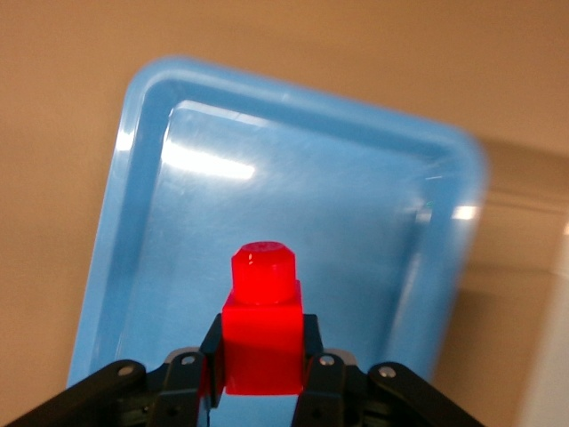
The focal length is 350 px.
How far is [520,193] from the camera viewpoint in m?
0.277

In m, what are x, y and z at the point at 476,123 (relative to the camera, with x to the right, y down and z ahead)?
(0.151, -0.075, 0.271)

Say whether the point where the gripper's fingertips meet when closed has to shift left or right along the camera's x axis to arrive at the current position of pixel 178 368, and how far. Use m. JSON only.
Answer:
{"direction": "left", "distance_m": 0.026}

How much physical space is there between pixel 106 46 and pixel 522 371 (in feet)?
1.405

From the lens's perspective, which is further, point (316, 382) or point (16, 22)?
point (16, 22)

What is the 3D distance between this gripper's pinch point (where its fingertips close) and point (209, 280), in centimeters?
12.4

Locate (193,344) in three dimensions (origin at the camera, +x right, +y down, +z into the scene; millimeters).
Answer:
(-77, 104, 281)

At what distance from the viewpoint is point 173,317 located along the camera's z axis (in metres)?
0.278

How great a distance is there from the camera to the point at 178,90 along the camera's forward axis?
0.823ft

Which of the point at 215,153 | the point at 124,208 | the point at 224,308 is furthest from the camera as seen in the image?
the point at 215,153

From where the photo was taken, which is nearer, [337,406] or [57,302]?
[337,406]

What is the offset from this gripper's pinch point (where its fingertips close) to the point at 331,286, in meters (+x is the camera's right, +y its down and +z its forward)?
(0.046, -0.006, 0.116)

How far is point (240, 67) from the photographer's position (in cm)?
26.4

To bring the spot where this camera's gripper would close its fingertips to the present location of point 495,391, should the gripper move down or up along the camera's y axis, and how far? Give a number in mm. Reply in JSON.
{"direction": "down", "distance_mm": 87}

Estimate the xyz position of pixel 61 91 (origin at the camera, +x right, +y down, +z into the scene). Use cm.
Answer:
(-17.3, -9.7, 26.3)

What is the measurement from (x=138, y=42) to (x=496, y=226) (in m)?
0.318

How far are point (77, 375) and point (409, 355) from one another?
0.817 feet

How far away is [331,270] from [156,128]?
0.174m

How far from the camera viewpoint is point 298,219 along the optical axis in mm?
274

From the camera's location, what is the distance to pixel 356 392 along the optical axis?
0.107m

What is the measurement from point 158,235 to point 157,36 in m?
0.153

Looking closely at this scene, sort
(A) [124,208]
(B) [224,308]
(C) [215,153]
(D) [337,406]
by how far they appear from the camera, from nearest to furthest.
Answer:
(D) [337,406] → (B) [224,308] → (A) [124,208] → (C) [215,153]

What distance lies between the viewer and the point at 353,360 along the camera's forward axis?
121 millimetres

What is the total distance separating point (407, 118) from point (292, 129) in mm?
85

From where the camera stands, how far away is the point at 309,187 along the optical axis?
0.893ft

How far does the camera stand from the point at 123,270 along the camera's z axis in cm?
26.3

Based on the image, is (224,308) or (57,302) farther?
(57,302)
